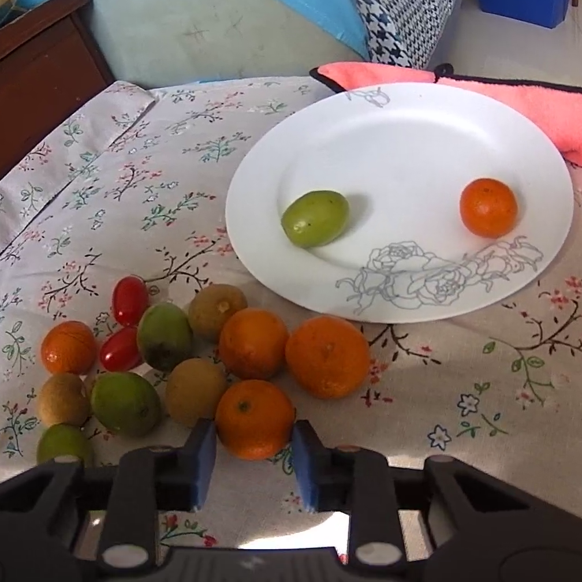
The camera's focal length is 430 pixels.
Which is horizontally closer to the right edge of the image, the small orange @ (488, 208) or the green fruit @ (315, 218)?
the small orange
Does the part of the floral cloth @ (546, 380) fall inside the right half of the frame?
yes
